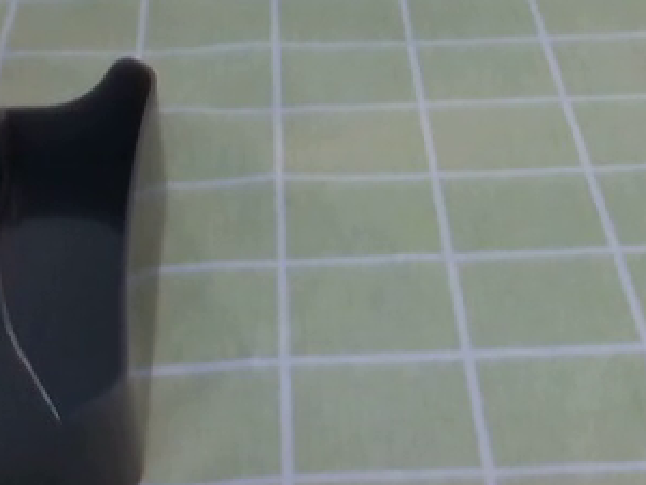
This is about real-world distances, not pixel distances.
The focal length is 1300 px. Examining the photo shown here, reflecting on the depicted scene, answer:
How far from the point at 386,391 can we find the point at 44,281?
12.4cm

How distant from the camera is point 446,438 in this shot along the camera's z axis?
15.72 inches

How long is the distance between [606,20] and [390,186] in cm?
15.7

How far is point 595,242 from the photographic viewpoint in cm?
47.0

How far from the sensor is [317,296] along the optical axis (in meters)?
0.447

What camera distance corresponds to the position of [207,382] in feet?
1.364

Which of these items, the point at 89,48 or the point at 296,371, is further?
the point at 89,48

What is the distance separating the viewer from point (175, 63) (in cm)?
55.4

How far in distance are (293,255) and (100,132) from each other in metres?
0.083

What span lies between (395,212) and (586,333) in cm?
8.8

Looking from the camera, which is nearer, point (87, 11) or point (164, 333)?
point (164, 333)

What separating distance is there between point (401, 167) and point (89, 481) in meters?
0.192

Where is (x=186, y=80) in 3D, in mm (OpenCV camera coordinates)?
(-57, -67, 545)

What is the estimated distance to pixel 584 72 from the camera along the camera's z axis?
1.814ft

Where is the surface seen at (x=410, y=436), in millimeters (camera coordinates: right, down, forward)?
(27, 60, 400)

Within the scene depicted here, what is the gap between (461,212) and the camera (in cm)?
48.2

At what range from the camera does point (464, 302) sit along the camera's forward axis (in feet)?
1.460

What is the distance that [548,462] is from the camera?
0.392 meters

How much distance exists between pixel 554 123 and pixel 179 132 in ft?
0.493

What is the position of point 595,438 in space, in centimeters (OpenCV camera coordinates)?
(8.4, 6.0, 40.0)

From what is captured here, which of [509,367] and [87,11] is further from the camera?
[87,11]
